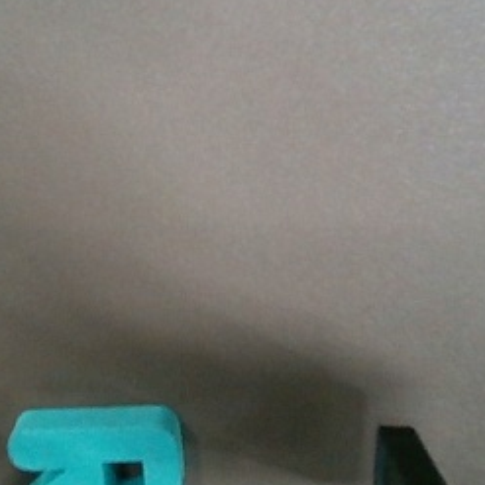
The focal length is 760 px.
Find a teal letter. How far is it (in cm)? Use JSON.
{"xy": [83, 450], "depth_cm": 14.6}
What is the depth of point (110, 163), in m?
0.14
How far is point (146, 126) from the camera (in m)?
0.14
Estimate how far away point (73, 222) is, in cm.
14.6
